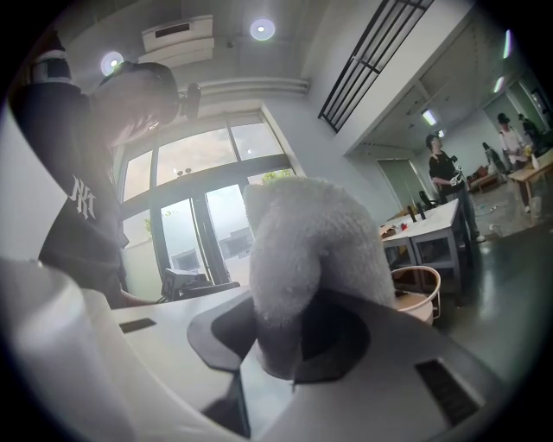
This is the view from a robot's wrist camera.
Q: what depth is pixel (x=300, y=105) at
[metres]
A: 2.75
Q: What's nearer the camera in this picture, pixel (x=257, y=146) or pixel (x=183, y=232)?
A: pixel (x=183, y=232)
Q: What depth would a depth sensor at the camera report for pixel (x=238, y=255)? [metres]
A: 1.82
